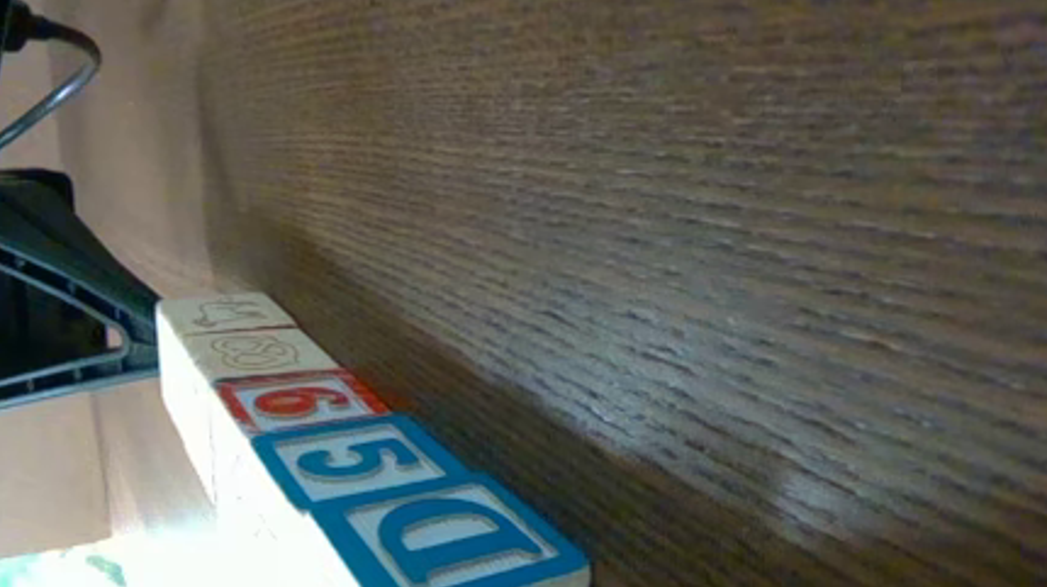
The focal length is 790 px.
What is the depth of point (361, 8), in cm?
14.7
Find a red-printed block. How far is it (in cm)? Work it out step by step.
Pixel: (320, 395)
Opposite edges: (228, 410), (365, 388)
Apparent size = √((365 - 228)² + (410 - 388)²) = 139 px
Actual size ≈ 2.8 cm
Distance = focal length · actual size / apparent size = 790 · 2.8 / 139 = 15.9 cm
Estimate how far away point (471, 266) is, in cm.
12.4
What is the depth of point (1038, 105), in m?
0.054
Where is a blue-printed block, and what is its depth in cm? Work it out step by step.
Pixel: (342, 459)
Opposite edges: (270, 473), (441, 448)
Apparent size = √((441 - 270)² + (473 - 448)²) = 173 px
Actual size ≈ 2.9 cm
Distance = focal length · actual size / apparent size = 790 · 2.9 / 173 = 13.2 cm
